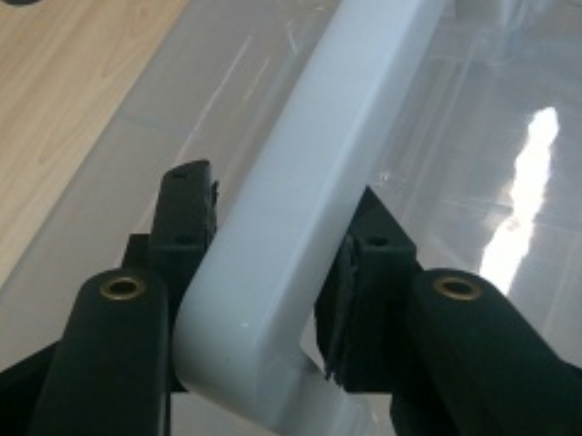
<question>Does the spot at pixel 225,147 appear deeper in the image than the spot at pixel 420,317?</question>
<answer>yes</answer>
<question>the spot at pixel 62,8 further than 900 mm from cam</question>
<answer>no</answer>
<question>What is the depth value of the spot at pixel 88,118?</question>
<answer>346 mm</answer>
